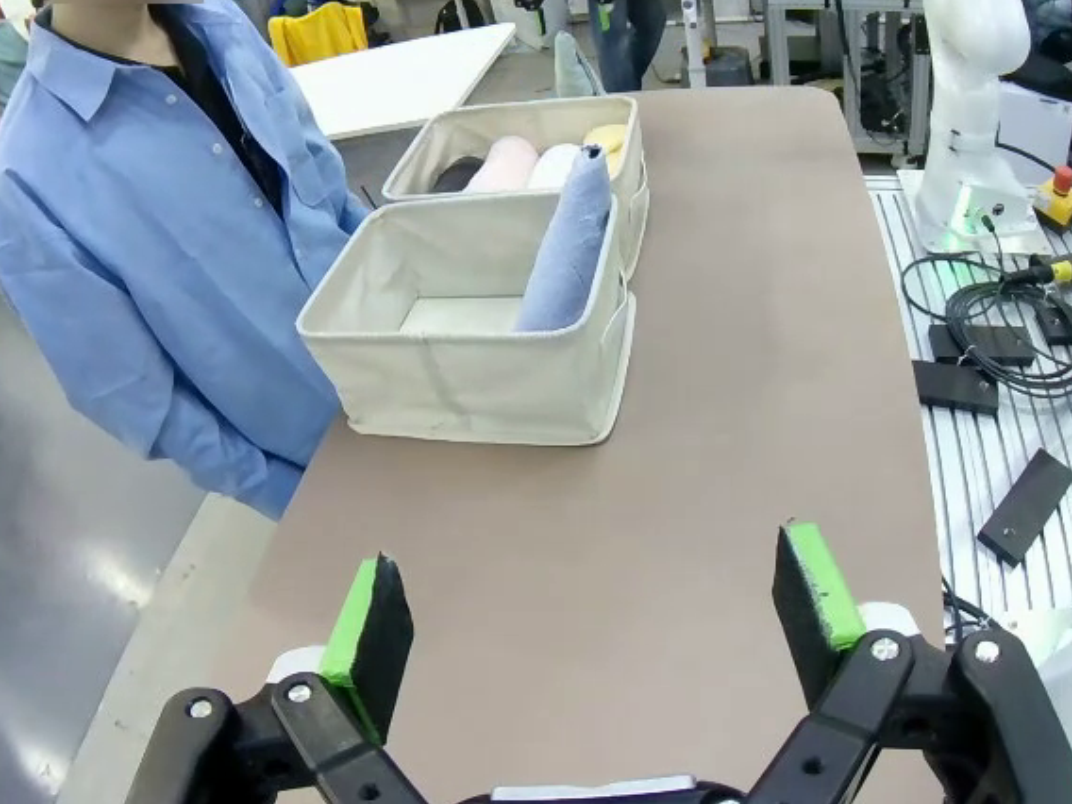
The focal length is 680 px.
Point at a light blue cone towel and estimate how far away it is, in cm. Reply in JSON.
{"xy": [567, 242], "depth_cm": 62.9}
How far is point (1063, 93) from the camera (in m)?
1.69
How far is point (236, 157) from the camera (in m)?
0.62
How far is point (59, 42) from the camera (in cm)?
46.5
